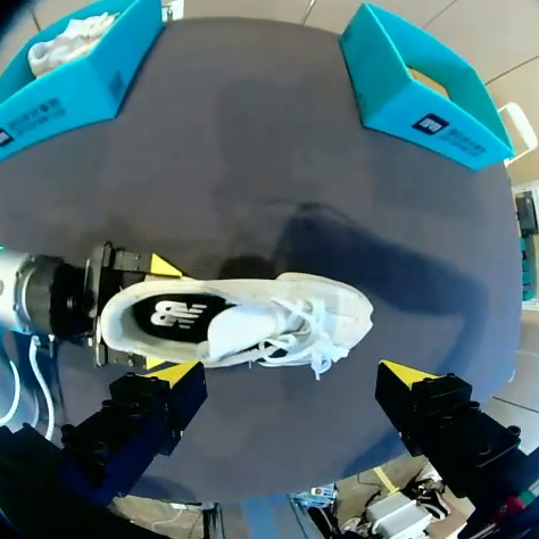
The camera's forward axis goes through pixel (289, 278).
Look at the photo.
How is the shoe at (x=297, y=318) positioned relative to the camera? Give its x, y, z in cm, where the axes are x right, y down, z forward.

(0.5, 3.7, 21.1)

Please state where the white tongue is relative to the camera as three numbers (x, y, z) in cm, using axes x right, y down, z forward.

(-3.9, 3.9, 18.2)

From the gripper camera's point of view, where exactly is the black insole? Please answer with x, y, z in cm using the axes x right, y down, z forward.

(-12.4, 4.1, 22.9)

